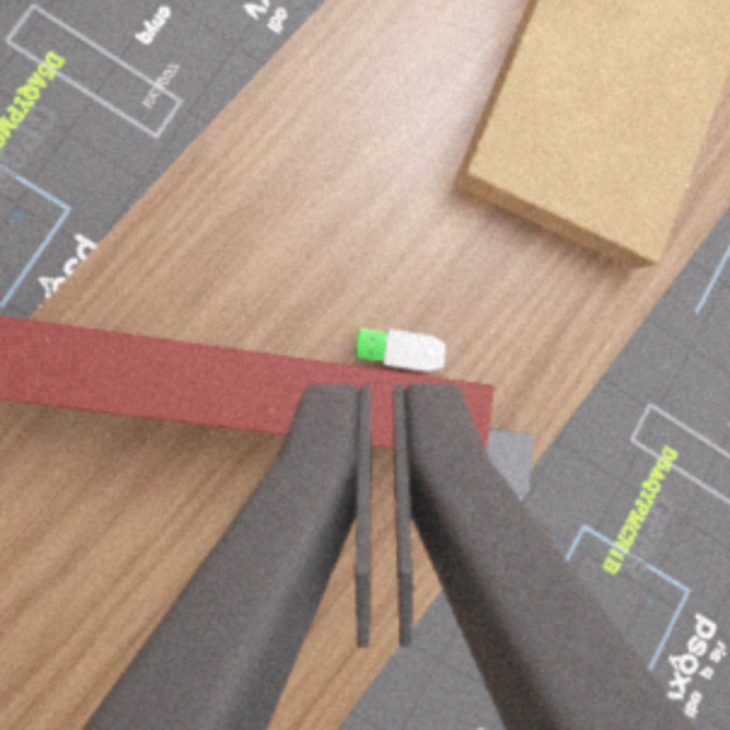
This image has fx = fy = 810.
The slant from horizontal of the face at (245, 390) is 0 degrees.
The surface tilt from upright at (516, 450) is 90 degrees.
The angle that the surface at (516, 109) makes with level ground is 0 degrees.
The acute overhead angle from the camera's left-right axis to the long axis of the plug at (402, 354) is 8 degrees.
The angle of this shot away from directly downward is 10 degrees.
